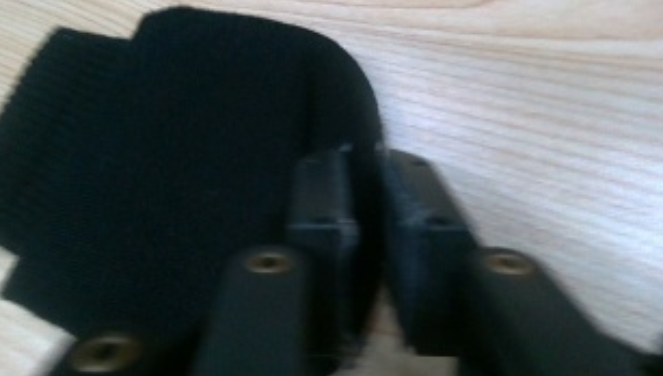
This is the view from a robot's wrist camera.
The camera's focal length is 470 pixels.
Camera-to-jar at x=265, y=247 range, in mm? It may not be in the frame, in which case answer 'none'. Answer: none
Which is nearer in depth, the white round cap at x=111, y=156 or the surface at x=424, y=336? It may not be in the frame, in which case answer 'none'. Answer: none
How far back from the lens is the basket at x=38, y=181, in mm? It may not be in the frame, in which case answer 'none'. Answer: none
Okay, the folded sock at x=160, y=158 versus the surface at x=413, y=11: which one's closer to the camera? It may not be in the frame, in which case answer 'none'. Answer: The folded sock at x=160, y=158
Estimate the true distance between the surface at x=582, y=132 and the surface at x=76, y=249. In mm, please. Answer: Roughly 121 mm
